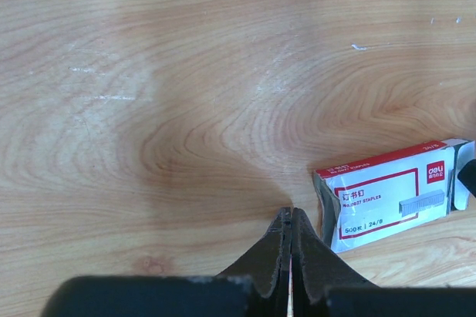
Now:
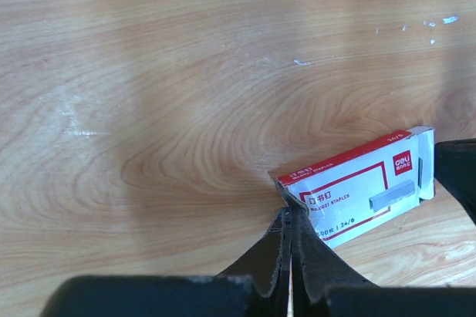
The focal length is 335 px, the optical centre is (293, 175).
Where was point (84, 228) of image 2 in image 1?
[146, 192]
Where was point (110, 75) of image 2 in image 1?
[184, 47]
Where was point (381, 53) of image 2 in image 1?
[434, 43]
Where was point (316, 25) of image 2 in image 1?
[376, 11]
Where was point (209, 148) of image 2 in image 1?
[266, 124]
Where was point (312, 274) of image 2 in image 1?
on the gripper
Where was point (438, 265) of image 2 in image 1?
[469, 261]
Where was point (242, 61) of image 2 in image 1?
[304, 41]
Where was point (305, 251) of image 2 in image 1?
on the gripper
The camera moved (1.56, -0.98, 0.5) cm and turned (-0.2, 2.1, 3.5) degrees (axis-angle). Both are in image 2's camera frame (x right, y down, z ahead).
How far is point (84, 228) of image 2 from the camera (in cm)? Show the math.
Match in image 1: (146, 192)
Lens distortion: small
With the camera's turn undone = (146, 192) rotated by (0.2, -2.1, -3.5) degrees = (132, 201)
Parallax in x = 132 - 84 = 48 px
Pixels from centre = 132 - 293 = -161 px
Depth = (focal length * move right - pixels from centre * move ahead) / parallax = (335 * 1.56 - (-161) * 0.5) / 48 = (522.6 - (-80.5)) / 48 = 603.1 / 48 = 12.6 cm
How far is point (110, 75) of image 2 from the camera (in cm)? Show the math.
Match in image 1: (184, 47)
Lens distortion: small
With the camera's turn undone = (184, 47) rotated by (0.2, -2.1, -3.5) degrees = (162, 51)
Parallax in x = 162 - 110 = 52 px
Pixels from centre = 162 - 293 = -131 px
Depth = (focal length * move right - pixels from centre * move ahead) / parallax = (335 * 1.56 - (-131) * 0.5) / 52 = (522.6 - (-65.5)) / 52 = 588.1 / 52 = 11.3 cm
